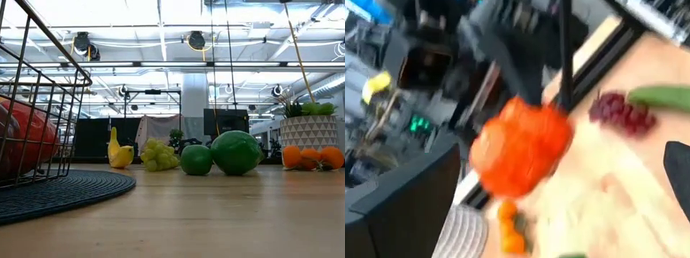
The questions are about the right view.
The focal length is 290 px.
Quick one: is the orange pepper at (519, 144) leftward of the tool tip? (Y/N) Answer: Y
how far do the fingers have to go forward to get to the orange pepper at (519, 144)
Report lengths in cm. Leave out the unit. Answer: 7.1
